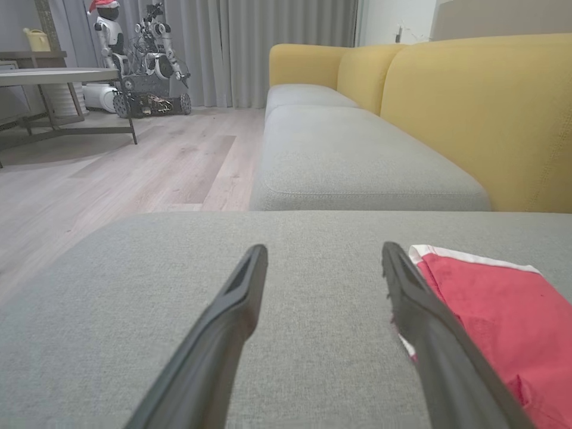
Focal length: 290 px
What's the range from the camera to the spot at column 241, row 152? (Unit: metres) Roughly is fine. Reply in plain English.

The estimated depth of the spot at column 241, row 152 from the camera is 2.00 m.

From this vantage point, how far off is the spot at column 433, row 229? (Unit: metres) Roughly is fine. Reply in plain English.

In this image, the depth of the spot at column 433, row 229 is roughly 0.38 m.

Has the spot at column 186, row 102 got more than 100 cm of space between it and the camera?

Yes.

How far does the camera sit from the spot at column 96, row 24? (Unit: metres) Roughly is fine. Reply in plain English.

The spot at column 96, row 24 is at a depth of 2.95 m.

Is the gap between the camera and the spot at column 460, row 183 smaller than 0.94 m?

Yes.

